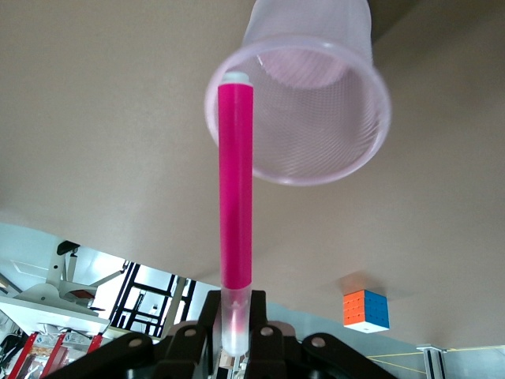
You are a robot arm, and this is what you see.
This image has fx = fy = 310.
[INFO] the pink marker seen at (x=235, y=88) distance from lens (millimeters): 104
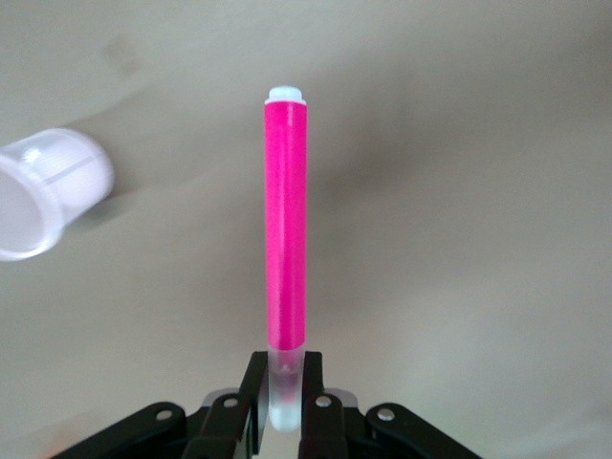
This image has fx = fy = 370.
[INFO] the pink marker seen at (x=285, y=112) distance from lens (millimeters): 114
